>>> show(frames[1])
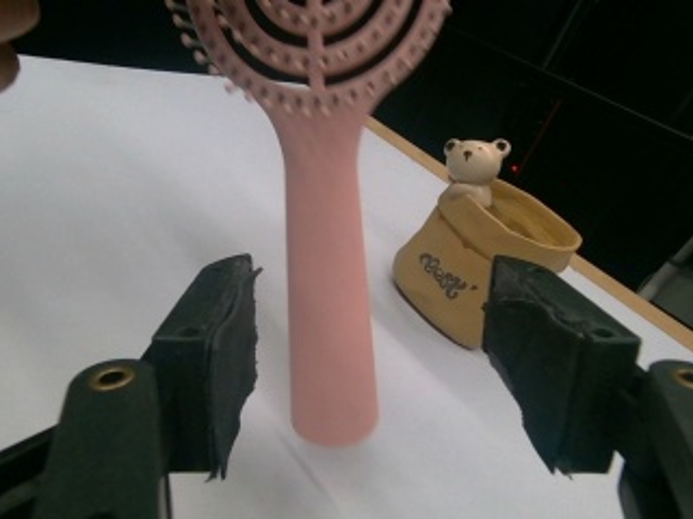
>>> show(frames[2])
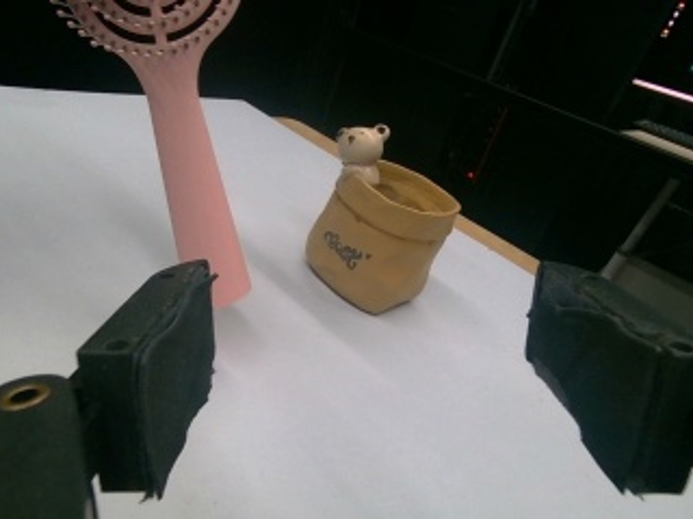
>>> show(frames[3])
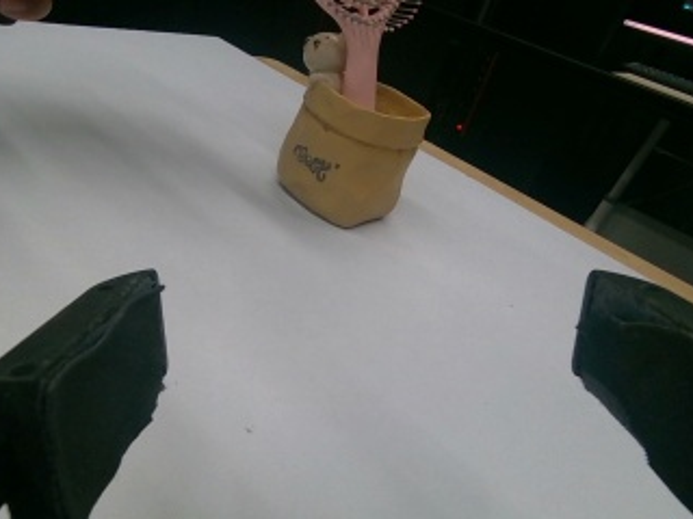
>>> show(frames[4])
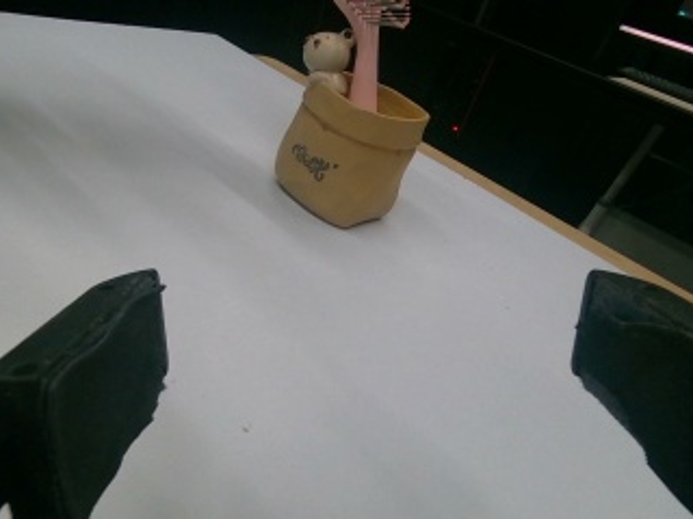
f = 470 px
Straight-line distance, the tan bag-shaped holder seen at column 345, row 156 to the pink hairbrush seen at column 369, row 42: 6.8cm.
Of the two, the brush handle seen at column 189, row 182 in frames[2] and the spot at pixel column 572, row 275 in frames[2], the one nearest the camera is the spot at pixel column 572, row 275 in frames[2].
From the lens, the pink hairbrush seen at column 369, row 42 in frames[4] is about 27.3cm away.
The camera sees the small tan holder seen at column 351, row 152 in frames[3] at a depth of 27.4cm.
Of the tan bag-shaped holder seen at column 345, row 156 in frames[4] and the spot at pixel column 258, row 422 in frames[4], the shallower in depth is the spot at pixel column 258, row 422 in frames[4].
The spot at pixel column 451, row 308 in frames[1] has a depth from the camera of 26.4cm.
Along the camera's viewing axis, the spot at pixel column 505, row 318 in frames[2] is 35.3cm out.
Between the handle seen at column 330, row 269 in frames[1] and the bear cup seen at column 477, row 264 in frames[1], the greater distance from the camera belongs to the bear cup.
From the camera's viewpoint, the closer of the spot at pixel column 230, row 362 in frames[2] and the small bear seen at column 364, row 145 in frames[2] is the spot at pixel column 230, row 362 in frames[2].
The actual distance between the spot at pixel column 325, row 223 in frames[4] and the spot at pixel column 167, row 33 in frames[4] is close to 39.3cm.
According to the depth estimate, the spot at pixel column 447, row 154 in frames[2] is 172.5cm from the camera.
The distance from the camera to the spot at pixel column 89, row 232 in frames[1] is 24.3cm.
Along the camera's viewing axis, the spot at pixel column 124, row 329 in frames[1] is 20.0cm out.
